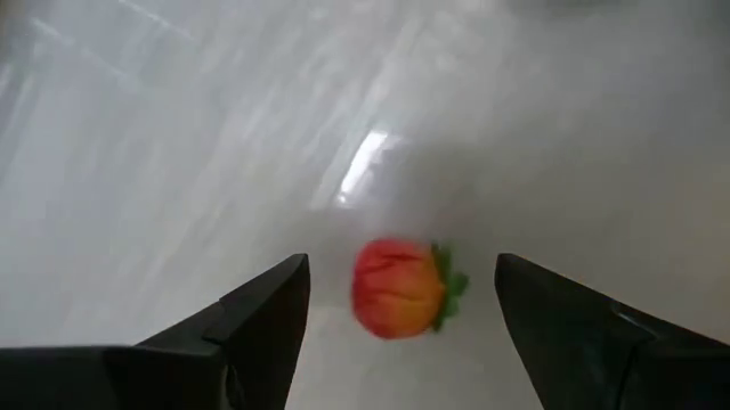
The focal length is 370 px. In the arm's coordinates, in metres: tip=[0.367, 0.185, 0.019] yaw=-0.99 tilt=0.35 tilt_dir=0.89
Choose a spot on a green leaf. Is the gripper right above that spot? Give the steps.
Green leaf: at (454, 284)
Where the gripper would land: (403, 267)
Gap right in the image ≈ 0.018 m
Gap up in the image ≈ -0.009 m
Image right, in the arm's axes = (cos(yaw), sin(yaw)) = (cos(-0.99), sin(-0.99)) = (0.549, -0.836)
Image up, in the arm's axes = (-sin(yaw), cos(yaw)) = (0.836, 0.549)
Move = gap right × image right + gap up × image up = 0.018 × (0.549, -0.836) + (-0.009) × (0.836, 0.549) = (0.002, -0.020) m
Target = tip + move = (0.367, 0.185) + (0.002, -0.020) = (0.369, 0.165) m
Length of the move = √(0.002² + (-0.020)²) = 0.02010 m
Lined up (within 0.02 m)? 0.02010 ≥ 0.02, so no
